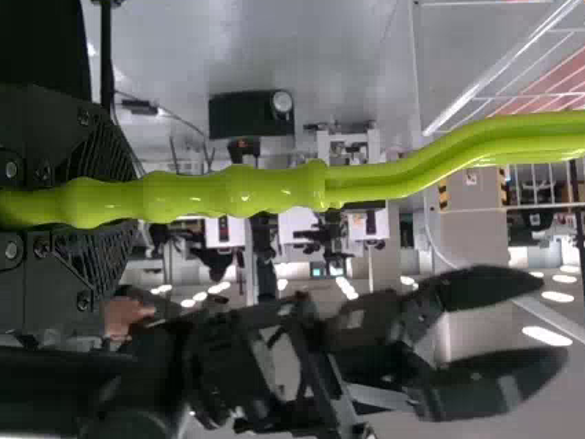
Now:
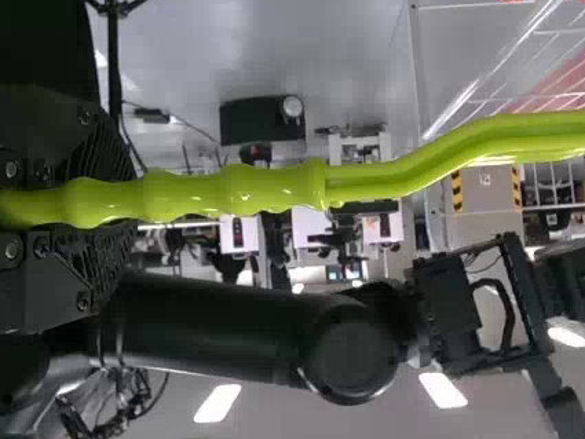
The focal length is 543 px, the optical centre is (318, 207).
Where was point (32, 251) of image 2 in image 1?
on the gripper
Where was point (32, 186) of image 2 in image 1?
on the gripper
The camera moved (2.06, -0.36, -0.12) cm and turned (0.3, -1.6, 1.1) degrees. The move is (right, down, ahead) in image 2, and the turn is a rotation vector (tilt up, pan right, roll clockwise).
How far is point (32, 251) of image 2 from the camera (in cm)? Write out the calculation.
Same point in image 1: it moves with the camera, so can't triangulate
Depth by eye ~ 15.0 cm
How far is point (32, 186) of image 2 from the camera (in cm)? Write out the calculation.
Same point in image 1: it moves with the camera, so can't triangulate
Depth by eye ~ 14.9 cm
